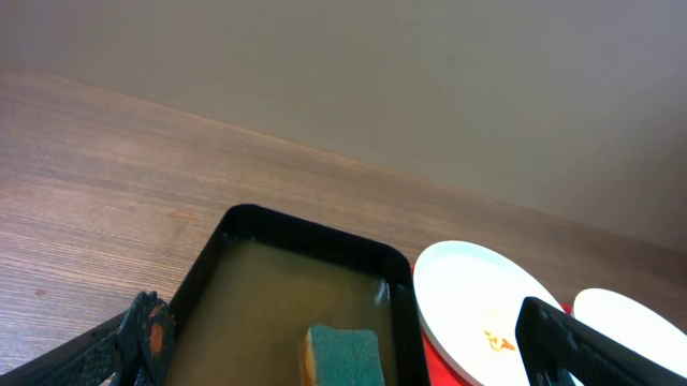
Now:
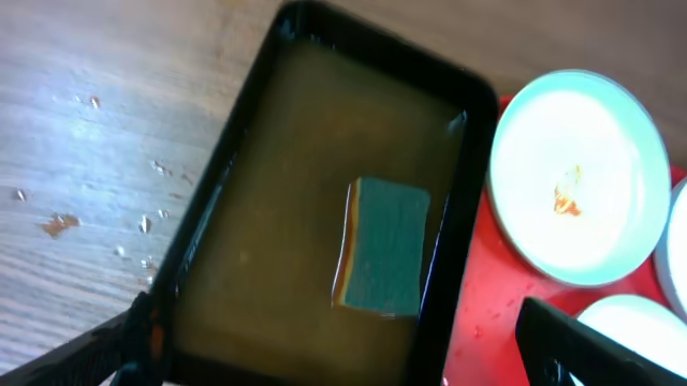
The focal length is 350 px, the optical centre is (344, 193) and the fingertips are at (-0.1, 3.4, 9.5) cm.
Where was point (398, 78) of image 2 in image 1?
[326, 259]
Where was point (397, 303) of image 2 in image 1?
out of view
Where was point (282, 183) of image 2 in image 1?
[232, 350]
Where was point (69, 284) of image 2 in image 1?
out of view
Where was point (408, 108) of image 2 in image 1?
[338, 281]
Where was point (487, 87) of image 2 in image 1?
[395, 250]
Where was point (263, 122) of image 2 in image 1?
[210, 300]
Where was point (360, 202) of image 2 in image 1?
[313, 347]
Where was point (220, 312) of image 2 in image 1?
out of view
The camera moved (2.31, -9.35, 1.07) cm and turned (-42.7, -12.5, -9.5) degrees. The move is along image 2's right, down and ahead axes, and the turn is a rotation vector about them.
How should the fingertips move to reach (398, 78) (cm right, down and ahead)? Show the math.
In image 1: (326, 259)
Lens distortion: small
With the camera's turn undone = (326, 259) rotated by (42.7, 12.5, 9.5) degrees = (423, -24)
Parallax in y = -24 - 78 = -102 px
Pixels from centre = -24 - 193 = -217 px
Depth = (focal length × move down - pixels from centre × move ahead) / parallax = (350 × (-9.35) - (-217) × 1.07) / (-102) = (-3272.5 - (-232.19)) / (-102) = -3040.31 / (-102) = 29.8 cm
Right of the camera = (x - centre x) × depth / focal length = (398 - 344) × 29.8 / 350 = 4.6 cm
Down from the camera = (y - centre y) × depth / focal length = (78 - 193) × 29.8 / 350 = -9.8 cm
From the fingertips = (right, down, depth) - fingertips = (4.6, -9.8, 29.8) - (-0.1, 3.4, 9.5) = (4.7, -13.2, 20.3) cm
Between the fingers? no
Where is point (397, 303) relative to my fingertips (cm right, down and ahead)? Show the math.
In image 1: out of view, so can't triangulate
Depth by eye ≈ 24.3 cm
Right of the camera = (x - centre x) × depth / focal length = (397 - 344) × 24.3 / 350 = 3.7 cm
Down from the camera = (y - centre y) × depth / focal length = (303 - 193) × 24.3 / 350 = 7.6 cm
From the fingertips = (right, down, depth) - fingertips = (3.7, 7.6, 24.3) - (-0.1, 3.4, 9.5) = (3.8, 4.2, 14.8) cm
Between the fingers? no
